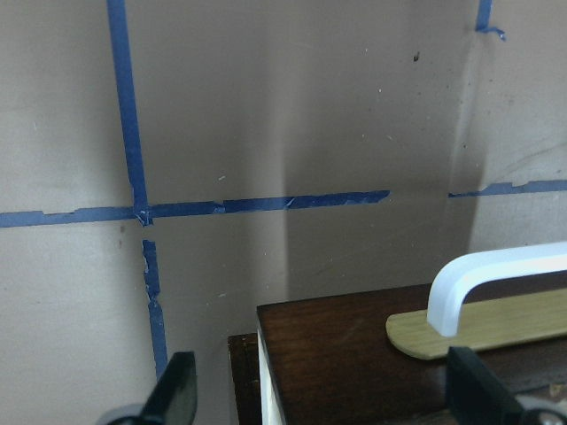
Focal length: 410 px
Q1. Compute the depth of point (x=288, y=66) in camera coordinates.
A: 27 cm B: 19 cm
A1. A: 27 cm

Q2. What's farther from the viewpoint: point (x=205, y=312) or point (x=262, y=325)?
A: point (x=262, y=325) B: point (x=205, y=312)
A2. B: point (x=205, y=312)

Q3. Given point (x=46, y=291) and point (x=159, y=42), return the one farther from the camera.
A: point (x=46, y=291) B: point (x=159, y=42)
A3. A: point (x=46, y=291)

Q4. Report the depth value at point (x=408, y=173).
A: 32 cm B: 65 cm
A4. A: 32 cm

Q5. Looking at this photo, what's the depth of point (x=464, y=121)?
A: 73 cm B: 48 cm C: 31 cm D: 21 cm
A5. C: 31 cm

